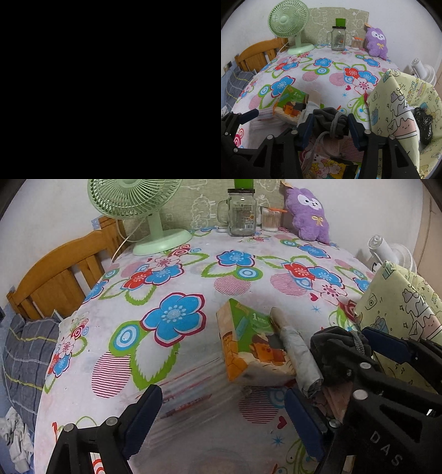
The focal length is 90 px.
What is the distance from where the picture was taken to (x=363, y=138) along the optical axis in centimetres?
7.0

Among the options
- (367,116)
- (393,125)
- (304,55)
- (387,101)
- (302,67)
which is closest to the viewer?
(393,125)

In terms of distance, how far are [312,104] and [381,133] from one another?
0.126 metres

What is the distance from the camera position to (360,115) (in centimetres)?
16.3

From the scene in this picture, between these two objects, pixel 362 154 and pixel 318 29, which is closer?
pixel 362 154

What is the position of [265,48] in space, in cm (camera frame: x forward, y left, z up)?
(48.1, 55.1, 38.9)

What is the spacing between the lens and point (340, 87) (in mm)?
218

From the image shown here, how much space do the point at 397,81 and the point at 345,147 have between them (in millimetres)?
141

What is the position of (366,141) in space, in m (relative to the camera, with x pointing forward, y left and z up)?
(0.065, -0.032, -0.044)

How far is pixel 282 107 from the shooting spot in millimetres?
130

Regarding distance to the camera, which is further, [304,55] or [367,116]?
[304,55]

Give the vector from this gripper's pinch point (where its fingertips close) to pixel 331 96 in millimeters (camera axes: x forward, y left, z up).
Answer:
(67, 0, 31)

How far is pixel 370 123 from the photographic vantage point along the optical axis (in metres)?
0.149

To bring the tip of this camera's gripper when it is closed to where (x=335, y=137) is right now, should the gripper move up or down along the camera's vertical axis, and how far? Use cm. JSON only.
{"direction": "down", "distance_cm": 3.1}

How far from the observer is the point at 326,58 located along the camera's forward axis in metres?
0.341

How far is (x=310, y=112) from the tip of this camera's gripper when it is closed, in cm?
3.9

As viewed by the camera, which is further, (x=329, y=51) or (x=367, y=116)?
(x=329, y=51)

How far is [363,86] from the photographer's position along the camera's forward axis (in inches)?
8.70

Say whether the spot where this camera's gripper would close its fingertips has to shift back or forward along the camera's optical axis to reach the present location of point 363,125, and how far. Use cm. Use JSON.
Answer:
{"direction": "forward", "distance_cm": 1.8}

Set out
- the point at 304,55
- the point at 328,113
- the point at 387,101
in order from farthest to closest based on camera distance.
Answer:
the point at 304,55, the point at 328,113, the point at 387,101

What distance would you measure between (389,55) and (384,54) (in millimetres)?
212

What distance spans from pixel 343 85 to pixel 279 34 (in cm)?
39.6

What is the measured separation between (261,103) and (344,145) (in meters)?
0.231

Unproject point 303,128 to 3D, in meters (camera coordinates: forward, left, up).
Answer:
(0.081, 0.029, -0.036)

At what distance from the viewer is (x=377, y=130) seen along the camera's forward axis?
10.9 cm

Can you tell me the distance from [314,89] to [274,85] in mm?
139

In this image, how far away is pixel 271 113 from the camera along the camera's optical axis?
0.141m
